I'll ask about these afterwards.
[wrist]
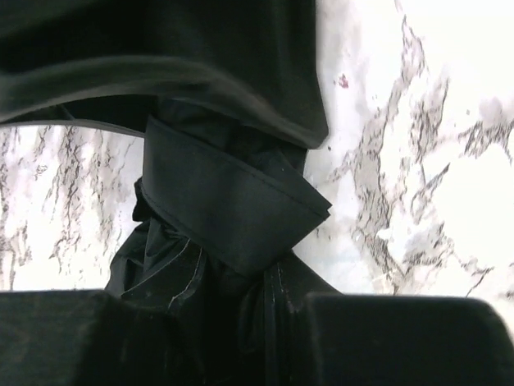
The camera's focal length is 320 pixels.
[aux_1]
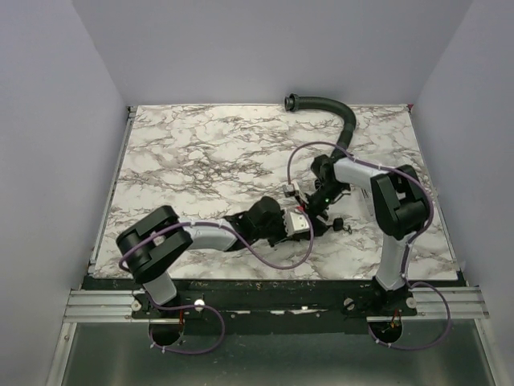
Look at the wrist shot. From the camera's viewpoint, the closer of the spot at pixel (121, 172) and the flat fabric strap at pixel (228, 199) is the flat fabric strap at pixel (228, 199).
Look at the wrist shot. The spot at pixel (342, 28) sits seventeen centimetres from the camera.
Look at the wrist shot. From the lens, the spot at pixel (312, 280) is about eight centimetres away.
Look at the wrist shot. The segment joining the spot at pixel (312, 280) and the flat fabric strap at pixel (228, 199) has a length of four centimetres.
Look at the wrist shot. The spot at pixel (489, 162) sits sixteen centimetres from the camera.
